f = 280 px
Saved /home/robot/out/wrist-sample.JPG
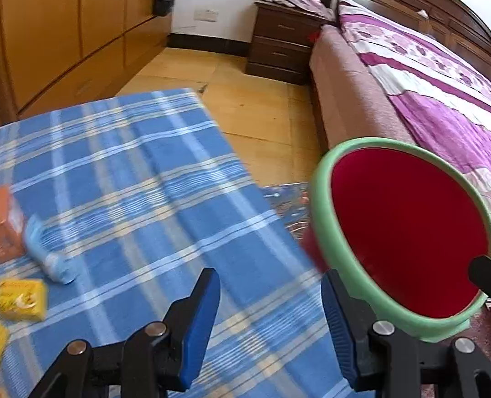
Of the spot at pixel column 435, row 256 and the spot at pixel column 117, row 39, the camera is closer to the spot at pixel column 435, row 256.
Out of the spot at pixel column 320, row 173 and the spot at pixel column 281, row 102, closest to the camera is the spot at pixel column 320, row 173.
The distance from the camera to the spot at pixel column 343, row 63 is 41.6 in.
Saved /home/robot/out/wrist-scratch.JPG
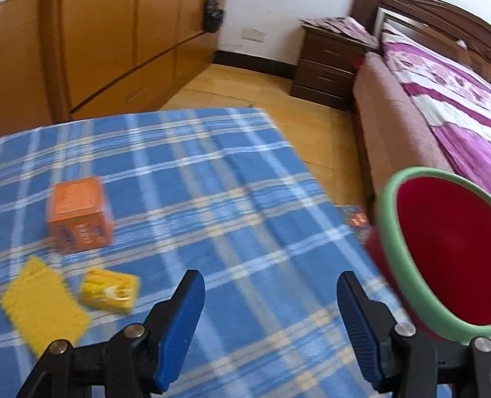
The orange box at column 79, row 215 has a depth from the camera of 7.4 in.
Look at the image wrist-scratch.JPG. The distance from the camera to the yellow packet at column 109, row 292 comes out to 7.0 in.
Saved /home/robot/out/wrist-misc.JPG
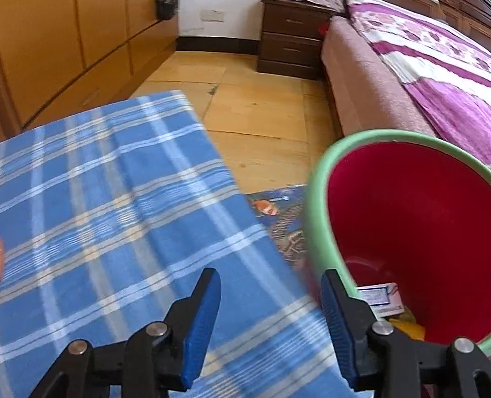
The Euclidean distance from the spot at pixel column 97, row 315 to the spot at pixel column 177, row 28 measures 84.8 in.
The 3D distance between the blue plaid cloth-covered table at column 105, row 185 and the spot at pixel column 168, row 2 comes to 64.3 in.
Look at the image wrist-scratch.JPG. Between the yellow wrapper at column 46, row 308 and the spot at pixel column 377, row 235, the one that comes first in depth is the yellow wrapper at column 46, row 308.
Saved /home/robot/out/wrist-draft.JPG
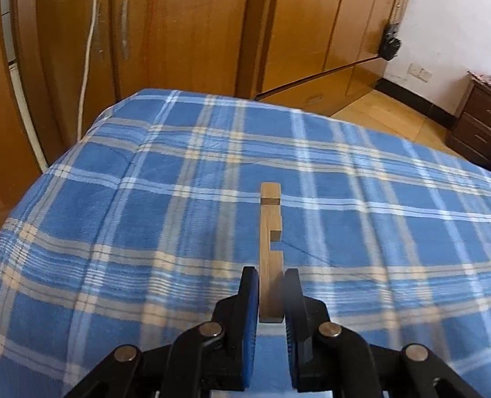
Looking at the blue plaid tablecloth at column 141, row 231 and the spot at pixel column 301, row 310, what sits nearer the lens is the spot at pixel column 301, row 310.
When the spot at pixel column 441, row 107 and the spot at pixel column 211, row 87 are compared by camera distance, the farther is the spot at pixel column 441, row 107.
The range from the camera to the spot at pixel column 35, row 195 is 7.2 in.
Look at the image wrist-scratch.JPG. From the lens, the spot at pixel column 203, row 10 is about 56.4 in away.
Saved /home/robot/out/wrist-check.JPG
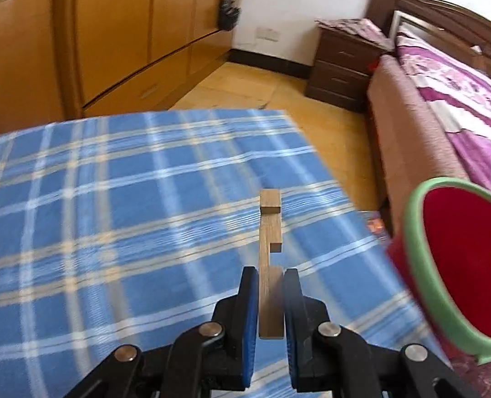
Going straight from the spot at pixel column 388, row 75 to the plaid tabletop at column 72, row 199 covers 60.8 in.
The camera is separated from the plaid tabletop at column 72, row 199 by 9.6 in.
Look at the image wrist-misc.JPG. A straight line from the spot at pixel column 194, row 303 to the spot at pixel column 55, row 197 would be 8.4 in long.
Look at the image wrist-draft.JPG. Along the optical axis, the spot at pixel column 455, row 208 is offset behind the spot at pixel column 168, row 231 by 2.0 in.
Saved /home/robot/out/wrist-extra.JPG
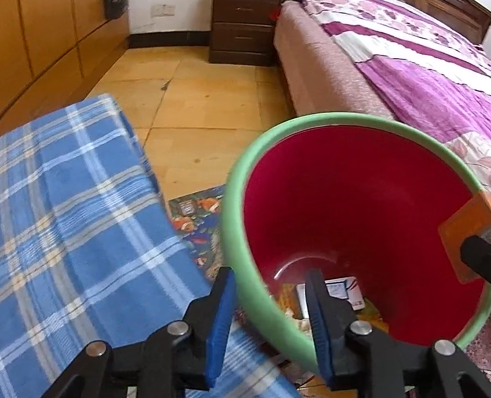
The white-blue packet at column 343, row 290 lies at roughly 13.3 in from the camera.
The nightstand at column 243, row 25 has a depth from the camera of 57.4 in.
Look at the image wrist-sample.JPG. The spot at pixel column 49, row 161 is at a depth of 9.9 in.
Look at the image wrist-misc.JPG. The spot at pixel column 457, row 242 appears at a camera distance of 10.9 in.
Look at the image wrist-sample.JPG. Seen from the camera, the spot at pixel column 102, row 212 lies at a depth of 8.8 in.
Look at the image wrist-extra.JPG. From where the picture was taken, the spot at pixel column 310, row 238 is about 15.1 in away.
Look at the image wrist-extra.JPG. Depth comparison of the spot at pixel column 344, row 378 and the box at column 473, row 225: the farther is the box at column 473, row 225.
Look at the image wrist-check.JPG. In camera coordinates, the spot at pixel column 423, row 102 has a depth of 37.6 in.
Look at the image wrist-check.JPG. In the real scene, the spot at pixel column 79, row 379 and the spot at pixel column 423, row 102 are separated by 51.1 in, point to point.
